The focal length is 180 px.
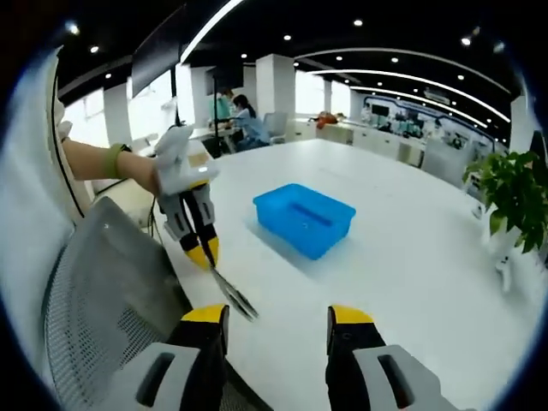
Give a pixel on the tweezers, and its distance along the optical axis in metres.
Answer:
[235,297], 0.231 metres

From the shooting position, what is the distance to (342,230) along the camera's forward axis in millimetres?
306

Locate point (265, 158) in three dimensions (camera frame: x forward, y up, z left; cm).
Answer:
(77.8, 27.0, 4.8)

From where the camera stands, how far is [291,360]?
15.8cm

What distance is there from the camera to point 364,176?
60.9 cm

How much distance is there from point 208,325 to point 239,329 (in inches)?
5.59

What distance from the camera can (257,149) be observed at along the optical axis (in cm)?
94.3

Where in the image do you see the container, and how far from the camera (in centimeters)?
(305, 218), 38.0 centimeters

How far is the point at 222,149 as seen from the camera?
2.376 meters

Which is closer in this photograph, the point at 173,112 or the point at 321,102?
the point at 173,112

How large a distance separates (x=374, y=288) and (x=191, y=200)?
0.305 metres

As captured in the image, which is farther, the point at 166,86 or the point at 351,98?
the point at 351,98

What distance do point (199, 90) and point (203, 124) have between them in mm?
935

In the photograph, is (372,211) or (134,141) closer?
(372,211)

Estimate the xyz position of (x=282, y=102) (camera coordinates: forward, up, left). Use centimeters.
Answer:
(342.3, 259.6, -12.4)

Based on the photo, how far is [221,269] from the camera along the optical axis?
0.274 meters

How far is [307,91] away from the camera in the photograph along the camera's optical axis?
14.831ft

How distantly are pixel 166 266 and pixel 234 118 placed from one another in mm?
1878

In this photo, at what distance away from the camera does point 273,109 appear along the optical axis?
3.382 m
